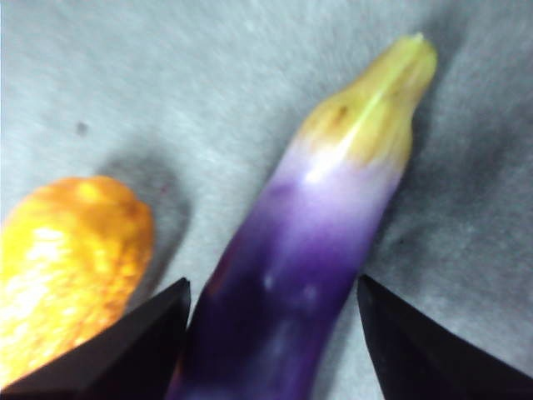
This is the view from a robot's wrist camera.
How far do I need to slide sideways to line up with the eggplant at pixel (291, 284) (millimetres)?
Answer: right 4
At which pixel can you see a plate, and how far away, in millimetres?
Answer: not visible
